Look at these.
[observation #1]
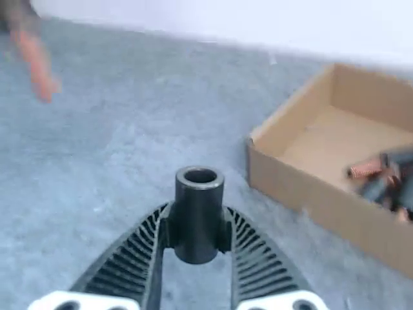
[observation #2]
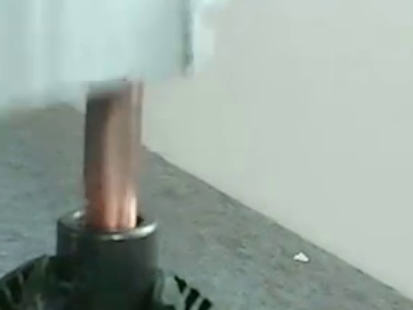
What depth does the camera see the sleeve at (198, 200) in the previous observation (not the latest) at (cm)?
10.7
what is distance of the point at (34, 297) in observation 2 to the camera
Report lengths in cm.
10.9
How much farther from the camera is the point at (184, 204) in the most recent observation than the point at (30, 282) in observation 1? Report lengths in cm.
28.1
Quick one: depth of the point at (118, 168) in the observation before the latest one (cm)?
28.3
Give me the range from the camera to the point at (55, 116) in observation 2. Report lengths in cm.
55.9
